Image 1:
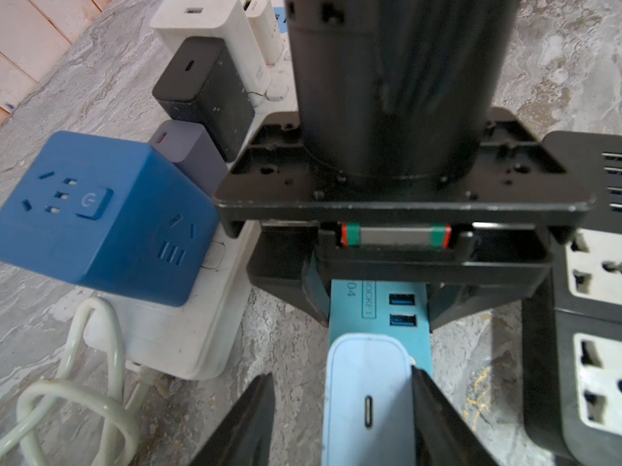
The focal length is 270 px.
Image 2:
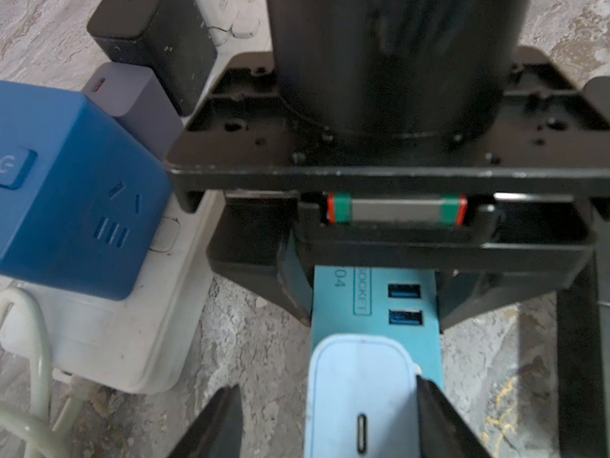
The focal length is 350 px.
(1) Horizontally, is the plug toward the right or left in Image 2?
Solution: Left.
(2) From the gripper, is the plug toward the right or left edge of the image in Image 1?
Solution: Left.
